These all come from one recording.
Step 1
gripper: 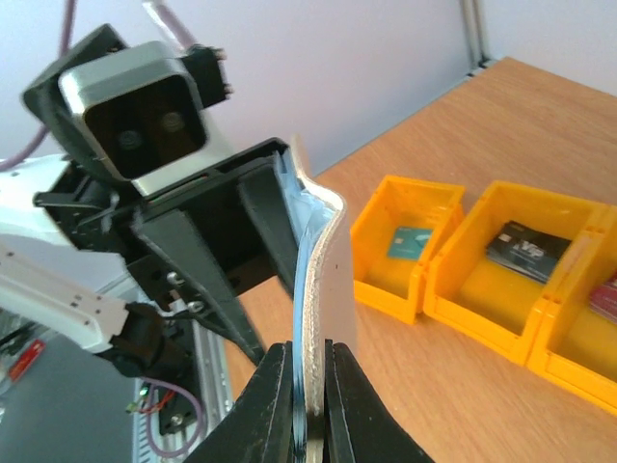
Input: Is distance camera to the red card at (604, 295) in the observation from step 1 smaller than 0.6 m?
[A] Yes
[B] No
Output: A
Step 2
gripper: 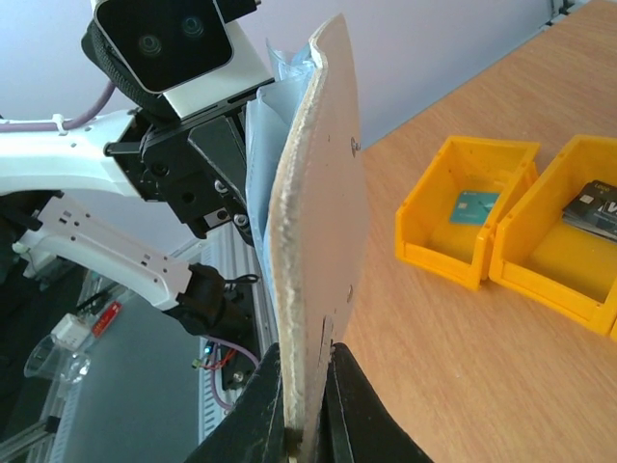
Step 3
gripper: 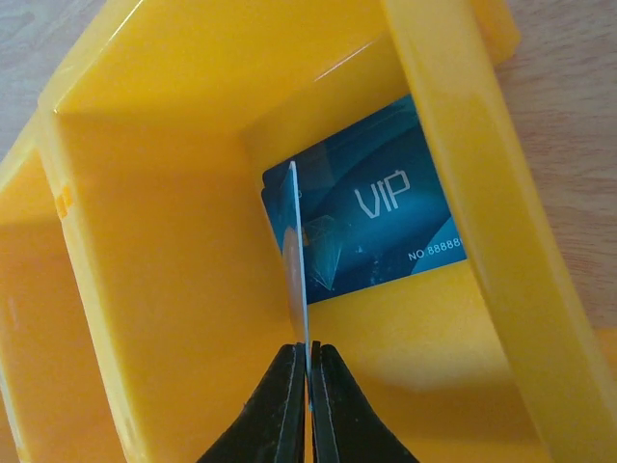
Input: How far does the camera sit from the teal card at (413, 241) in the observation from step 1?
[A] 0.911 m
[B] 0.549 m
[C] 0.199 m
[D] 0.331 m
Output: B
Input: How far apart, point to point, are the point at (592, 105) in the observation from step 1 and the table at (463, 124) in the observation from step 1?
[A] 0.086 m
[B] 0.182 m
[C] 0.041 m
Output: B
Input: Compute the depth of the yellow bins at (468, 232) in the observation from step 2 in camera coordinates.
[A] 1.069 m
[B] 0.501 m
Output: B
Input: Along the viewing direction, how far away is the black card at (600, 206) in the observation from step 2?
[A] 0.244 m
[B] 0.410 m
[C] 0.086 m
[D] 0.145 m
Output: B
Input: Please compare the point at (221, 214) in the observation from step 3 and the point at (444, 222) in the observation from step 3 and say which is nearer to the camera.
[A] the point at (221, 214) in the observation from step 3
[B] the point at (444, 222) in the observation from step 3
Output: B
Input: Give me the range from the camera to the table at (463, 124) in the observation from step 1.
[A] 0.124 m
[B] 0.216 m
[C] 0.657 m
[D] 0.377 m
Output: C
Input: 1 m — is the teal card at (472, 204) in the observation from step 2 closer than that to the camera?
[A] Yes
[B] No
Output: A
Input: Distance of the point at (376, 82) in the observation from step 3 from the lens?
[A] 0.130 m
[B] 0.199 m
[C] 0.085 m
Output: A
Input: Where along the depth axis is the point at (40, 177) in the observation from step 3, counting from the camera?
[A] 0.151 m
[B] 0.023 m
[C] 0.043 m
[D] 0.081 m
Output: A
